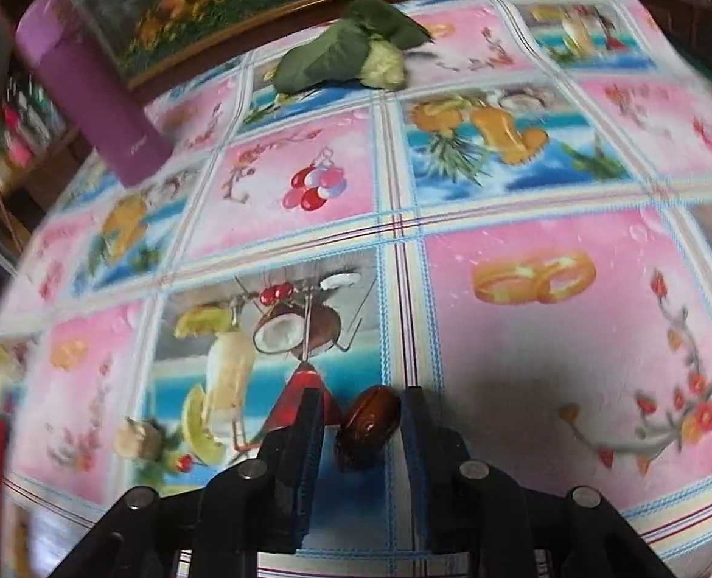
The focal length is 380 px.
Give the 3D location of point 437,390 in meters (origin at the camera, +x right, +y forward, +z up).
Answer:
(0.029, 0.129, -0.036)

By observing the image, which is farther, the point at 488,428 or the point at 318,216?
the point at 318,216

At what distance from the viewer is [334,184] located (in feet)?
0.705

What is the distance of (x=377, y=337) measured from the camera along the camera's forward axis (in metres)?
0.148

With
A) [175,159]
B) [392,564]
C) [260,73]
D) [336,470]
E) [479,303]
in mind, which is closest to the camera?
[392,564]

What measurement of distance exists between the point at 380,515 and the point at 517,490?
0.058 metres

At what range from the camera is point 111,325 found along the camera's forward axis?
0.681 ft

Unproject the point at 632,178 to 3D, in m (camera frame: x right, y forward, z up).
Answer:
(0.150, 0.158, 0.063)

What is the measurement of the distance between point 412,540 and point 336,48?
12.91 inches

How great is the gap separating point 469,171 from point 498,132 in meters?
0.045

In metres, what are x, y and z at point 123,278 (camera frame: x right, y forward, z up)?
(-0.167, 0.233, 0.009)

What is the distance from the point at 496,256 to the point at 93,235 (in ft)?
1.150

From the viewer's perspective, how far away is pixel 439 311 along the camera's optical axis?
0.147 m

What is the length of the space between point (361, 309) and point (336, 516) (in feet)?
0.274

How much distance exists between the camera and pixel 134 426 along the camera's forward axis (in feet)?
0.464

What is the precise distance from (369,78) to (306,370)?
237 millimetres

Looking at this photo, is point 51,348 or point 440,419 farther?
point 51,348

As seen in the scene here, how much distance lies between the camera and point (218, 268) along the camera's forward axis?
0.202m

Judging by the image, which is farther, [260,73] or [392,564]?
[260,73]

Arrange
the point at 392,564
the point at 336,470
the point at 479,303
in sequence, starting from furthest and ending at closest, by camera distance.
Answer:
the point at 479,303
the point at 336,470
the point at 392,564

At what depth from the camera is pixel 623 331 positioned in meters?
0.118

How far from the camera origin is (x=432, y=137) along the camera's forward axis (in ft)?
0.715

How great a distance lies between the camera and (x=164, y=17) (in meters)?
0.879
